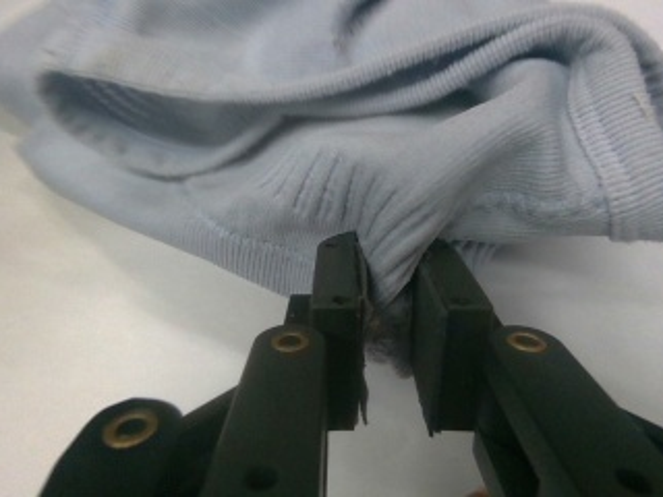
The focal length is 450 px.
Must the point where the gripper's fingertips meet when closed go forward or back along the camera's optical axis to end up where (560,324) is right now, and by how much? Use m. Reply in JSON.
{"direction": "forward", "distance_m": 0.022}

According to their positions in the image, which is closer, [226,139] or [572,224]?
[572,224]

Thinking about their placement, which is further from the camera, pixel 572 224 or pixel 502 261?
pixel 502 261

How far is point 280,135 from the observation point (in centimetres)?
12.9

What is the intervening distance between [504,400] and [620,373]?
0.08 meters

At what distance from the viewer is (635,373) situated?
0.12 meters

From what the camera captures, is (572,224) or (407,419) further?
(407,419)

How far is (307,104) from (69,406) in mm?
119

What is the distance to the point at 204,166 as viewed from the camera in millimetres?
141

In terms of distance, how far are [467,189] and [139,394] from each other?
0.12 meters

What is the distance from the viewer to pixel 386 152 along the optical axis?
9.7 centimetres

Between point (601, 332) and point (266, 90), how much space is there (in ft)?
0.39

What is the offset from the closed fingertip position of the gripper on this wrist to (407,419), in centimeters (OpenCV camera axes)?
(1.1, 4.2, 1.4)

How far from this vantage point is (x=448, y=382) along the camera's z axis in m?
0.08

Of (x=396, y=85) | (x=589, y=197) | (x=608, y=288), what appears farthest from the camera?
(x=608, y=288)

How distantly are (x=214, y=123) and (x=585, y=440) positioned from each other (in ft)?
0.40

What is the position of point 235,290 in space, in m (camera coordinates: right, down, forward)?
(-0.033, 0.015, 0.155)

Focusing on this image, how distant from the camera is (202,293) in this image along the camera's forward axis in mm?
157

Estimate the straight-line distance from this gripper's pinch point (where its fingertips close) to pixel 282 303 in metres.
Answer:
0.05

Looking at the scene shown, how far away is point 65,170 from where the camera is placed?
170mm

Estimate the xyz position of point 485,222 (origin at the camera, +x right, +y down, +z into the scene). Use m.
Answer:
(0.034, -0.006, 0.099)

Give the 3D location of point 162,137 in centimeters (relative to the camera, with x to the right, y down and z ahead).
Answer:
(-5.8, -3.8, 15.4)

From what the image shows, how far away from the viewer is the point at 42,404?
0.14m

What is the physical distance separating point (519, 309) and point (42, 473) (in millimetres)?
151

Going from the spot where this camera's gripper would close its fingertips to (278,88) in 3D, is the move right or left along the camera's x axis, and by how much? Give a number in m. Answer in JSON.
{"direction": "left", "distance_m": 0.025}

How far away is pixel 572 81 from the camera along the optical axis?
89 mm

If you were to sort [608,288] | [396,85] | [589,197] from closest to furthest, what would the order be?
[589,197], [396,85], [608,288]
